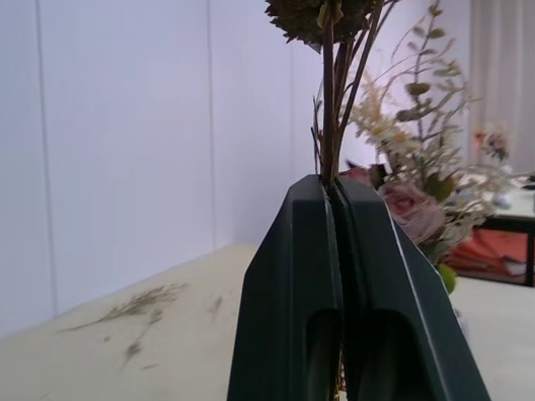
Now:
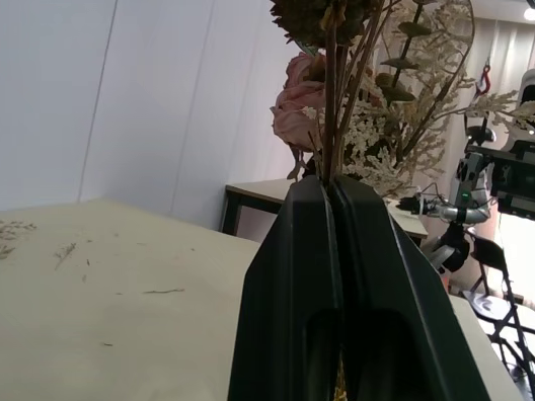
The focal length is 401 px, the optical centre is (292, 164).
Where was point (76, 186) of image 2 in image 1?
[211, 237]
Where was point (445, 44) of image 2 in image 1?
moved
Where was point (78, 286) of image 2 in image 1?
[229, 335]
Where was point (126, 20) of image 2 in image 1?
[221, 86]
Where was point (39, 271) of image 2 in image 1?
[198, 325]
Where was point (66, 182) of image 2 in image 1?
[202, 236]
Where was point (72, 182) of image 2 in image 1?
[207, 235]
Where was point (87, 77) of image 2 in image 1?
[201, 144]
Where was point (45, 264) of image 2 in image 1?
[201, 318]
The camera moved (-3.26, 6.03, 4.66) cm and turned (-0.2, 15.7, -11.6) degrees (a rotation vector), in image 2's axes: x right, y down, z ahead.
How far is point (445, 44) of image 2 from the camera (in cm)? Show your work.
In image 1: it moved, so can't triangulate
Depth by eye ≈ 18.8 cm
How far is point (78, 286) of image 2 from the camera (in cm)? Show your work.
In image 1: (229, 335)
Lens distortion: small
Without the rotation = (229, 335) rotated by (0.2, -15.7, 11.6) degrees = (71, 321)
Parallax in y = 321 - 286 = 35 px
Pixels from centre = 321 - 164 = 157 px
Depth = (focal length × move down - pixels from centre × move ahead) / parallax = (401 × 6.03 - 157 × 4.66) / 35 = (2418.03 - 731.62) / 35 = 1686.41 / 35 = 48.2 cm
